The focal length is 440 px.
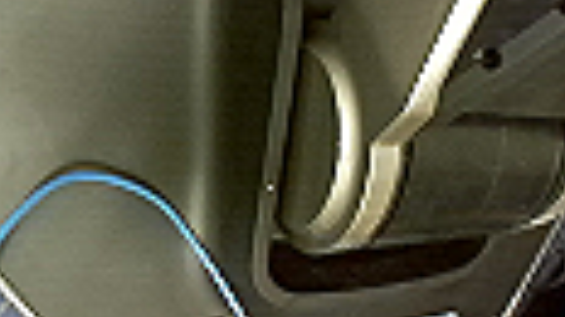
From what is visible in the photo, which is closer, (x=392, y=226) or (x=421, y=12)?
(x=421, y=12)

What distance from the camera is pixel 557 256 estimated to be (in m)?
1.029

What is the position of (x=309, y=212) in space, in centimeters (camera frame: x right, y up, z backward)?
(1.4, -2.8, -22.6)

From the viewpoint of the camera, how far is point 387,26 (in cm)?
18.9

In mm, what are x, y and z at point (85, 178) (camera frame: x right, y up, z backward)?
(-101, -10, -223)

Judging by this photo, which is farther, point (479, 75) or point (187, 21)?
point (187, 21)

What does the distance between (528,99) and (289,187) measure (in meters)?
0.123

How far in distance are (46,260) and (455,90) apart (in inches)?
8.38

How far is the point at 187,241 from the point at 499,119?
18.7 cm

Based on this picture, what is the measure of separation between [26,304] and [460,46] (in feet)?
0.786

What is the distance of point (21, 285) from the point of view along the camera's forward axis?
0.220 metres

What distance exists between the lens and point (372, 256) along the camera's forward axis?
13.17 inches

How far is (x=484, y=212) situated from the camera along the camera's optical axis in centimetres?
24.0

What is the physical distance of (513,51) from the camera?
158 millimetres

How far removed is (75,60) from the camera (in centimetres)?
21.9

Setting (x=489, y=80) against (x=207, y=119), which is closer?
(x=489, y=80)

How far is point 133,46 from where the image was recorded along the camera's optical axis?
0.757 ft
